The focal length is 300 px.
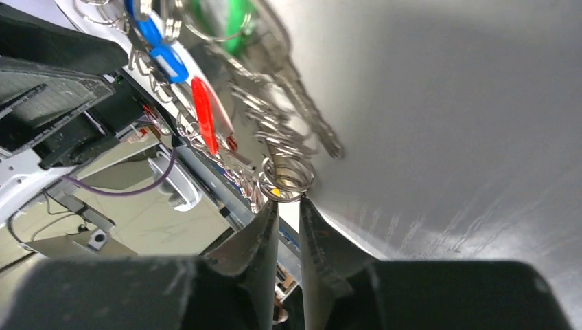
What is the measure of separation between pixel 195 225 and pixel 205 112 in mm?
2771

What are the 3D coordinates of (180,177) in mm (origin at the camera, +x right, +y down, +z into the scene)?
(-294, 27, 787)

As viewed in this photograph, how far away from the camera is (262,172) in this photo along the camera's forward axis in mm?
166

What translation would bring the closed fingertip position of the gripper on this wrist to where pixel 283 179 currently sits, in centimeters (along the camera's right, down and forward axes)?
(-0.3, -1.2, 0.6)

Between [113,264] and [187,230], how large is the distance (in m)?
2.902

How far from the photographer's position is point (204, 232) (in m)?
2.755

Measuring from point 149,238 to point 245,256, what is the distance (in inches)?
114.33

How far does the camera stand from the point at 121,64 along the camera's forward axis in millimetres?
219

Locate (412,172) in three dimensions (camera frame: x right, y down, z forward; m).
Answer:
(0.029, 0.001, 0.072)

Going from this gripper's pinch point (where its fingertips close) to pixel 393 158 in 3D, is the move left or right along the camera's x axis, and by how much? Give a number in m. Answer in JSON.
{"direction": "right", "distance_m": 0.027}

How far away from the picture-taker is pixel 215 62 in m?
0.123

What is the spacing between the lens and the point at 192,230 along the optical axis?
107.57 inches

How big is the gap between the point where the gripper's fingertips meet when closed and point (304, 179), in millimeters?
17

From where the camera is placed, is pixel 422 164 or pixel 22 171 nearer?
pixel 422 164

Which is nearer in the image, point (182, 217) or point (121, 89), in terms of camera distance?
point (121, 89)

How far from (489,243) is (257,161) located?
11.5 cm

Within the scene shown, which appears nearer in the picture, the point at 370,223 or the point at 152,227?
the point at 370,223

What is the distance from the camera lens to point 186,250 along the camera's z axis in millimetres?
2693

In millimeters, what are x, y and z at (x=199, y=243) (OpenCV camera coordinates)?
(-851, 700, 2728)

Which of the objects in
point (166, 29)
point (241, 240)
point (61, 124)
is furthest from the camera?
point (61, 124)

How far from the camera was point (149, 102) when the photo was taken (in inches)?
15.42

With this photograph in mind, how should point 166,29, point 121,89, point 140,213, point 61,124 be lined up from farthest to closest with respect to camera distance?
point 140,213 > point 121,89 > point 61,124 > point 166,29

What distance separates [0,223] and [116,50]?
39.4cm

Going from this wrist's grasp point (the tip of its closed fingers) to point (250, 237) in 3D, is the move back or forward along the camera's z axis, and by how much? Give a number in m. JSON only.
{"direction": "back", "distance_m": 0.057}

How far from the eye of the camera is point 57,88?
0.181 metres

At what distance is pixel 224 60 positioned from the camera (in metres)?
0.115

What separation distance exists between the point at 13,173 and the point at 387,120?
49.1 cm
